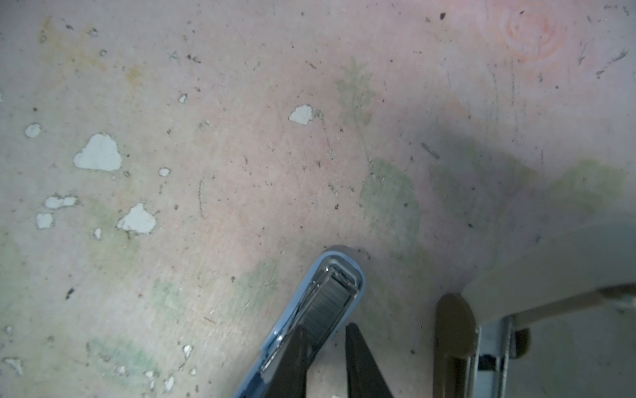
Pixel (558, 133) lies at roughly 13.0 centimeters from the camera.
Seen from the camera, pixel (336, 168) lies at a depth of 11.8 centimeters.
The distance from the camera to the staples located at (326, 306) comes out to 11.2 centimeters.
